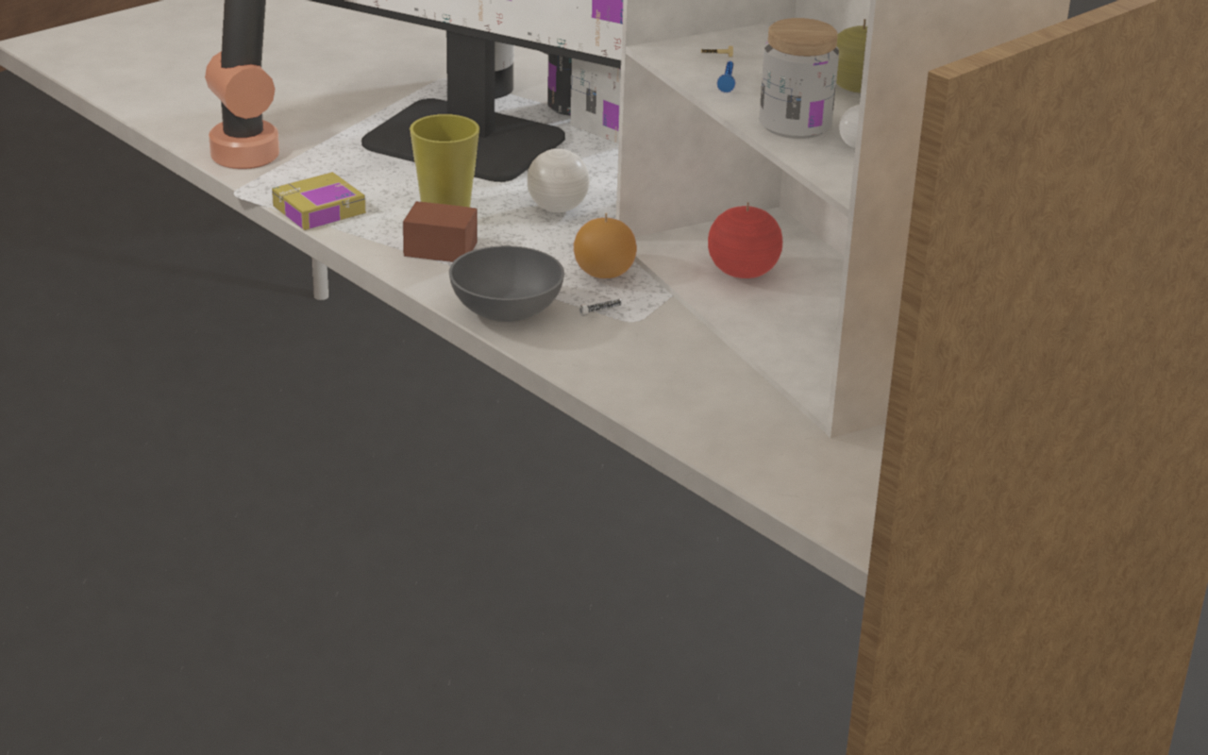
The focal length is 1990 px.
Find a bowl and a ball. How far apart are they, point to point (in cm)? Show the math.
Bowl: pixel (506, 281), depth ≈ 216.8 cm
Ball: pixel (558, 180), depth ≈ 229.3 cm
Offset in the image plane ≈ 13.4 cm
Depth offset = 229.3 − 216.8 = 12.5 cm
Distance = √(offset in the image plane² + depth offset²) = √(13.4² + 12.5²) = 18.3 cm
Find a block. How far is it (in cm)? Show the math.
Pixel: (439, 231)
Opposite edges: (403, 228), (476, 236)
Size in the image = √((476 − 403)² + (236 − 228)²) = 73 px
Real size ≈ 8.2 cm
Depth = focal length × real size / size in the image = 1990 × 8.2 / 73 = 223.5 cm
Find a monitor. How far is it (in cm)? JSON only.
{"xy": [475, 69], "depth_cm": 245.4}
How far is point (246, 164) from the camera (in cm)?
241.4
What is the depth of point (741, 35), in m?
2.184
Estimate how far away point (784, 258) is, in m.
2.242
